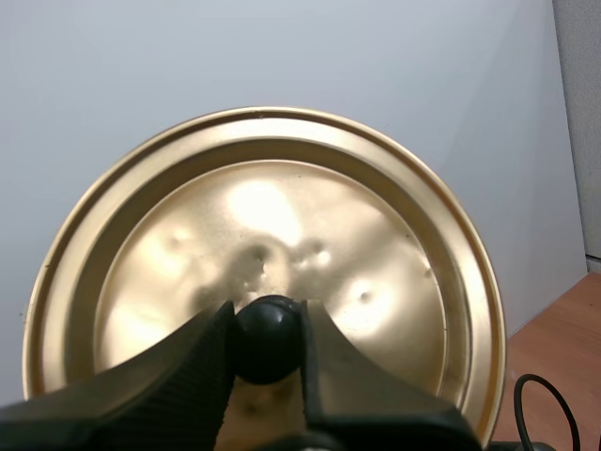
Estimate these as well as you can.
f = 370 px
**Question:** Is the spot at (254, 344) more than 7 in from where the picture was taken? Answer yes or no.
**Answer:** No

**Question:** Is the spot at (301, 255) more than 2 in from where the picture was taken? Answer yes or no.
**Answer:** Yes

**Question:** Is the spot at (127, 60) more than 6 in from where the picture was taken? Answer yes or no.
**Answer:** Yes

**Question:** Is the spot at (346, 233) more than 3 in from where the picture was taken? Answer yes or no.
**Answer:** Yes

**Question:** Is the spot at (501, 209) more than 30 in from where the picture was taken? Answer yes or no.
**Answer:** No

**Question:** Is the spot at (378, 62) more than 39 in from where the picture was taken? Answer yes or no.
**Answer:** No

